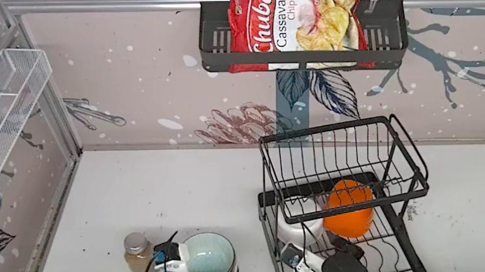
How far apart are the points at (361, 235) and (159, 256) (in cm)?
49.2
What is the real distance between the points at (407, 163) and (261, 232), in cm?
35.2
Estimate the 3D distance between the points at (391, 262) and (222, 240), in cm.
37.2
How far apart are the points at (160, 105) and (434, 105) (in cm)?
69.9
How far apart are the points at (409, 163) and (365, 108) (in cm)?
36.2
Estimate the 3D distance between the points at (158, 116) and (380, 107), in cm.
57.1
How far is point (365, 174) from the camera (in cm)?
112.2
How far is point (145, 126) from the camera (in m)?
1.23
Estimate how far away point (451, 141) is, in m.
1.28
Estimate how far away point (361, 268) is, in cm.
71.0
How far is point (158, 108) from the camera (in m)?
1.20
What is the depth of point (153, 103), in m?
1.18
